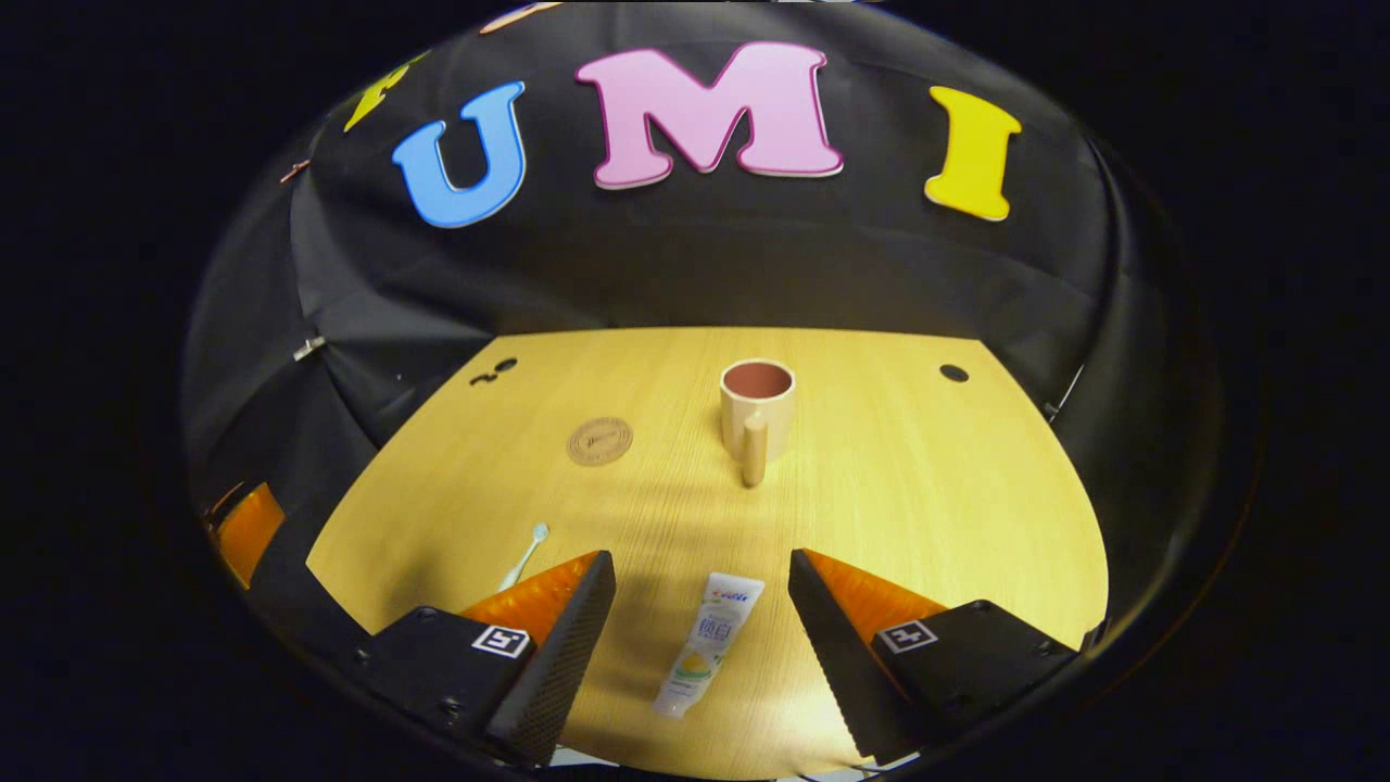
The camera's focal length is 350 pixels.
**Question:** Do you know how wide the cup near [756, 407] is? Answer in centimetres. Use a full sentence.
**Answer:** The real-world width of the cup near [756, 407] is close to 7.0 cm.

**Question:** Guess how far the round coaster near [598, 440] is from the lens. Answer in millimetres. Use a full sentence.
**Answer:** The z-distance from the camera to the round coaster near [598, 440] is 433 mm.

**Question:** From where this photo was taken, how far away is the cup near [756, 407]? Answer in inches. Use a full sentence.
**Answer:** Along the camera's viewing axis, the cup near [756, 407] is 12.8 in out.

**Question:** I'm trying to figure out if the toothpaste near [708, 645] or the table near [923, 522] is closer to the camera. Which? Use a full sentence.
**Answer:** Looking at the toothpaste near [708, 645] and the table near [923, 522], the camera sits closer to the toothpaste.

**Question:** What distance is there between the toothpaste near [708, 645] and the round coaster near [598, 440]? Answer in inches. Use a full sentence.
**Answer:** As the crow flies, the toothpaste near [708, 645] to the round coaster near [598, 440] is 12.0 in.

